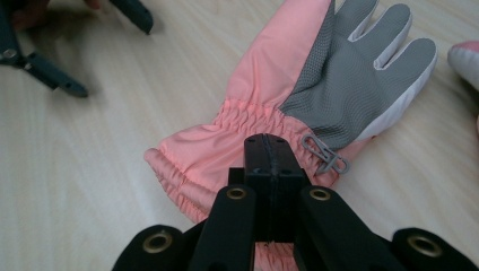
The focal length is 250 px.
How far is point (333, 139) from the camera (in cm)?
14.0
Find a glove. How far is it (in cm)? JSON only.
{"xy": [324, 86], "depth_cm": 15.8}
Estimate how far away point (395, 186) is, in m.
0.150
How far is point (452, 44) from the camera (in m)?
0.196
